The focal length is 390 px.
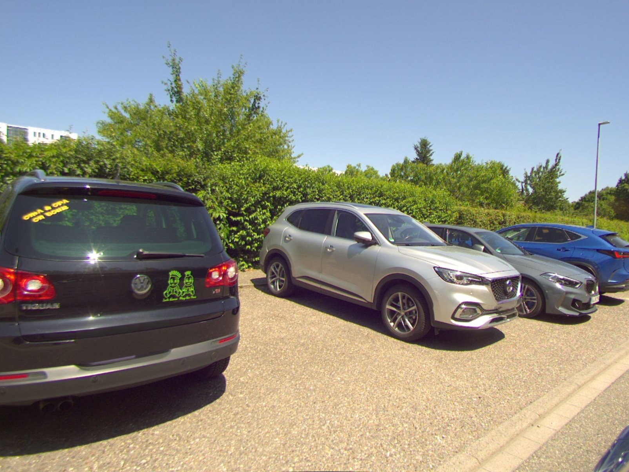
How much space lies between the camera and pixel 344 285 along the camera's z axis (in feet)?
18.4

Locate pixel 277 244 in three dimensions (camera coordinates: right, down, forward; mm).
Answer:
(-644, 146, 6860)

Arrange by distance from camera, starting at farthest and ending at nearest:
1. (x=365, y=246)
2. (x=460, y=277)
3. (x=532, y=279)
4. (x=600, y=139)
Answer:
(x=600, y=139) > (x=532, y=279) > (x=365, y=246) > (x=460, y=277)

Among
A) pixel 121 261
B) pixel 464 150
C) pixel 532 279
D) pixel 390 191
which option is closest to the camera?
pixel 121 261

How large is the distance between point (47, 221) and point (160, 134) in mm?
8001

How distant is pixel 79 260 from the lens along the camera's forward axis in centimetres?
229

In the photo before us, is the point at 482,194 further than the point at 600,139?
No

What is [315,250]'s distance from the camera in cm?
614

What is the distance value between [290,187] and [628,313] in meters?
7.37

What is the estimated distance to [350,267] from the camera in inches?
218

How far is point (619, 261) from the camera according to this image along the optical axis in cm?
795

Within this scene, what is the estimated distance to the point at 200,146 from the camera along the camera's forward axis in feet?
31.5

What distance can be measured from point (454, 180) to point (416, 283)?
1695 cm

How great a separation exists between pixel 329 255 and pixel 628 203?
8705 centimetres

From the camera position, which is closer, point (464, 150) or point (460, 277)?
point (460, 277)

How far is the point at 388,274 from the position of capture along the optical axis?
5004 mm

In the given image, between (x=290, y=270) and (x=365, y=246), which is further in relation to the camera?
(x=290, y=270)

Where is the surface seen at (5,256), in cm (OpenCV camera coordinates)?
(-177, 11, 231)

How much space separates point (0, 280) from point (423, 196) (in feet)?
40.1

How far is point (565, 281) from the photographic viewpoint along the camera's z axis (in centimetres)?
628

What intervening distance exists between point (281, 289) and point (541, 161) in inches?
1131

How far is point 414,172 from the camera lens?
64.9 ft

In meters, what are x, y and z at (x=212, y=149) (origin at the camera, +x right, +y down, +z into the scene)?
(-2.72, -2.24, 10.57)
